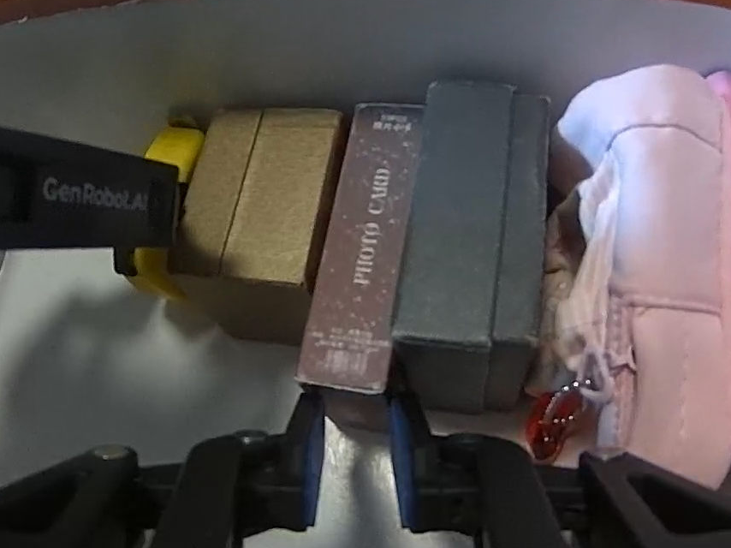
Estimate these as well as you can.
Question: Which direction, right or left, gets the dark grey box located at (466,318) over to the tan box located at (252,229)? Return JSON.
Answer: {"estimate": "left"}

Question: Can you tell me if the dark grey box located at (466,318) is too wide for a gripper that opens to 20 millimeters? Return JSON.
Answer: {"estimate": true}

Question: which way does the tan box located at (252,229) move in the image to get to the dark grey box located at (466,318), up or down? Return JSON.
Answer: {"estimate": "down"}

